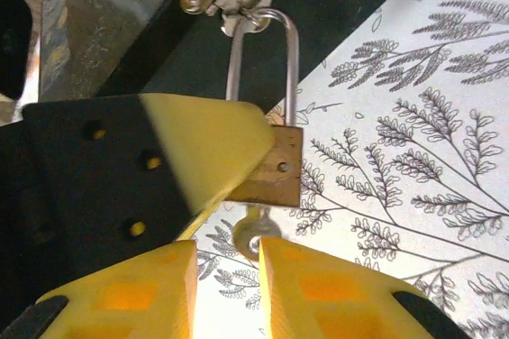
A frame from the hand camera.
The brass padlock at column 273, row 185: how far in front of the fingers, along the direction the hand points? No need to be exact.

Roughly 2 centimetres.

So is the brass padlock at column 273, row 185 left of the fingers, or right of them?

The brass padlock at column 273, row 185? right.

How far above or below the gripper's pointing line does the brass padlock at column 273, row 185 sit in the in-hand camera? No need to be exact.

Nudge it 1 centimetre up.

